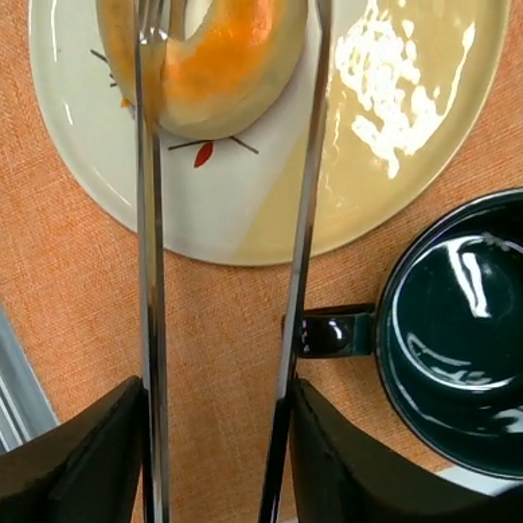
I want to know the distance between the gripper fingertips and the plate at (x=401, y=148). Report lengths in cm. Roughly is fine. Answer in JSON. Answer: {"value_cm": 14}
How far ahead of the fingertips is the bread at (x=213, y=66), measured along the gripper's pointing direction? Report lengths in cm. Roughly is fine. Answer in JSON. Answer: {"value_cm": 11}
